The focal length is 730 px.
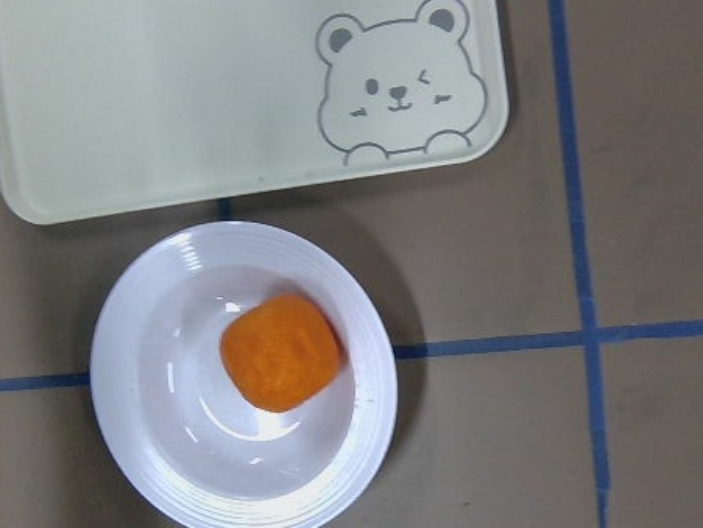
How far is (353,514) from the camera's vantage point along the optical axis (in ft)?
1.683

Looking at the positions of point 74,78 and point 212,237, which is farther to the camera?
point 74,78

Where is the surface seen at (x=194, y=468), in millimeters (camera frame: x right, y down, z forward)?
(-113, 147, 522)

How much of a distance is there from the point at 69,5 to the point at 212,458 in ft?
1.143

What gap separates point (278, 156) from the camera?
0.517m

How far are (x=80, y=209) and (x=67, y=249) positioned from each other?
3.4 centimetres

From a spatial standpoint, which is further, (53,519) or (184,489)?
(53,519)

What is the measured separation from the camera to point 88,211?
0.555 metres

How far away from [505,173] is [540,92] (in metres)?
0.056

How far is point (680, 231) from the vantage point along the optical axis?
45.1 centimetres

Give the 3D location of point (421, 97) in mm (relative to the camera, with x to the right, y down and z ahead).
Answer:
(47, -111, 490)

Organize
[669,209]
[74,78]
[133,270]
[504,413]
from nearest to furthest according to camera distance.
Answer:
1. [669,209]
2. [504,413]
3. [133,270]
4. [74,78]

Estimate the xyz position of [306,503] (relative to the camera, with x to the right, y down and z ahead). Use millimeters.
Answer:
(-31, 166, 496)

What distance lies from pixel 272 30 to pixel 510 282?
23.9 cm

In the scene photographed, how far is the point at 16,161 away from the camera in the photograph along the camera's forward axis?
1.869 feet

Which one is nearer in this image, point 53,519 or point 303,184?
point 303,184

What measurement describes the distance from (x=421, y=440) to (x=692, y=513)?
0.601 ft

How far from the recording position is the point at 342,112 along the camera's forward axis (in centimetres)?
50.4

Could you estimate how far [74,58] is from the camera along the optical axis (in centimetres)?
55.5

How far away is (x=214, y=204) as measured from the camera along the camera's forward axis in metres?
0.534

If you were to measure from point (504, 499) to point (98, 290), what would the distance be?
0.336 m

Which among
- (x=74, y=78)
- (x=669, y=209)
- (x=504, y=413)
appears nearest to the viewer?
(x=669, y=209)

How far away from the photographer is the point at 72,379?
1.868 ft
